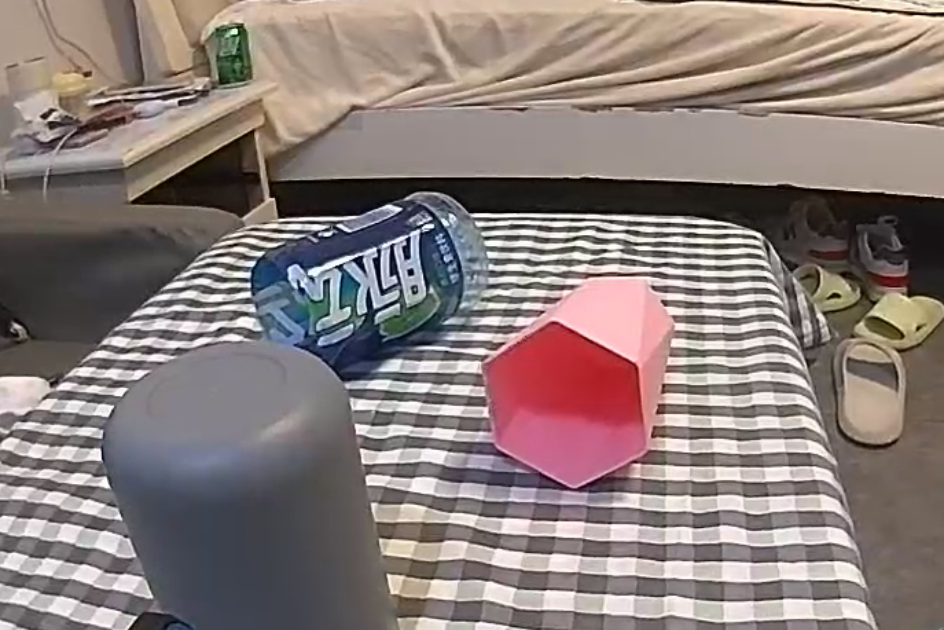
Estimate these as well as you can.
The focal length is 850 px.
Operator: In the real world, how wide is the blue-labelled plastic bottle at (375, 284)? No need to be exact.
Robot: 69 millimeters
Operator: At what distance from the camera does the blue-labelled plastic bottle at (375, 284) appear? No need to be exact.
Robot: 398 millimeters
Operator: Estimate depth: the grey cylinder at (231, 451). No need to be exact.
Robot: 187 millimeters
Operator: how long is the blue-labelled plastic bottle at (375, 284) actually, not in the image
No need to be exact.
Robot: 120 millimeters
